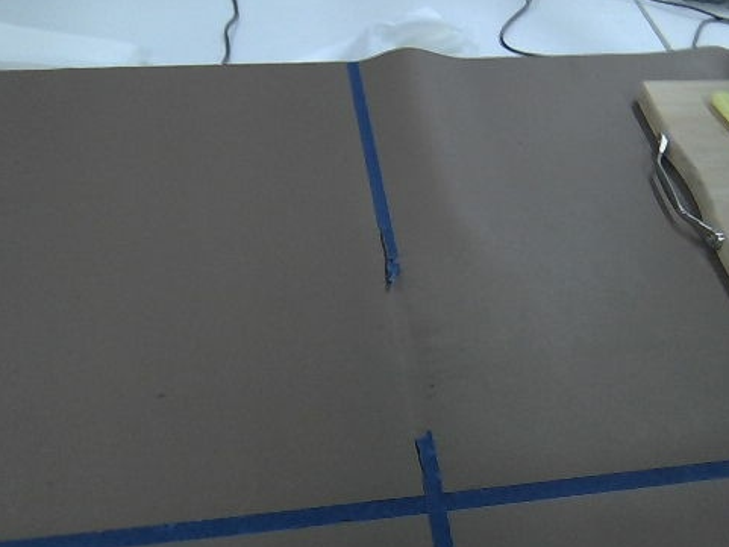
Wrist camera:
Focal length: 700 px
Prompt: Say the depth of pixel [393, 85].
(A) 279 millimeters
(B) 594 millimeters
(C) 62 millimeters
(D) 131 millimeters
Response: B

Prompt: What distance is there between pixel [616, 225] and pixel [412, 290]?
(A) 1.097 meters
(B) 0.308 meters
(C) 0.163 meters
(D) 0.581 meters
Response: C

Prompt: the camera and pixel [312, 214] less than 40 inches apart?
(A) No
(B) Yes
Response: B

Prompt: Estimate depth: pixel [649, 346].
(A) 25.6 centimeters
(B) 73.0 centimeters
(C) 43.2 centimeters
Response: C

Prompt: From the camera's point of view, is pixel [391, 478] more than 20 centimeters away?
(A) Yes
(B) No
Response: A

